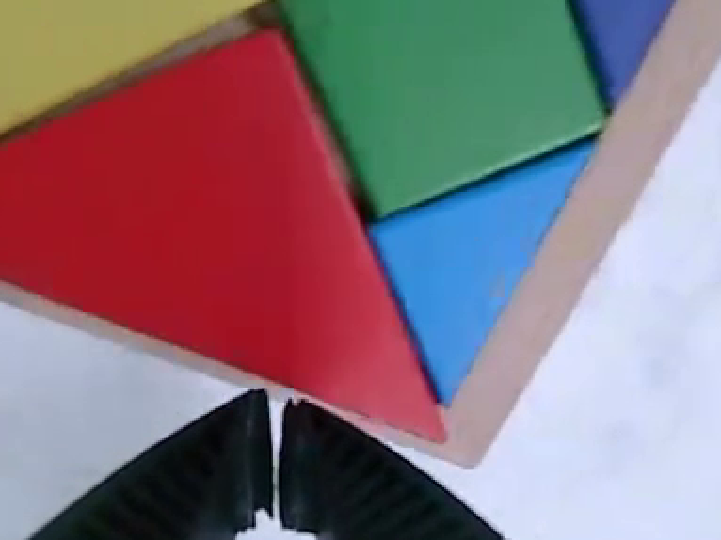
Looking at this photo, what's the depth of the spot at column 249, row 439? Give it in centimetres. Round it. 12 centimetres
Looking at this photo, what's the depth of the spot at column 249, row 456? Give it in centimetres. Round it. 12 centimetres
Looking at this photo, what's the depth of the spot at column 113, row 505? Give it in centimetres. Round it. 10 centimetres
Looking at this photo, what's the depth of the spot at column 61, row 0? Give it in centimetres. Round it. 12 centimetres
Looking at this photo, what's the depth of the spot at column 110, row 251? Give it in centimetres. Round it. 13 centimetres
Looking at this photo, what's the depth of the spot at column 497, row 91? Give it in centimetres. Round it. 12 centimetres
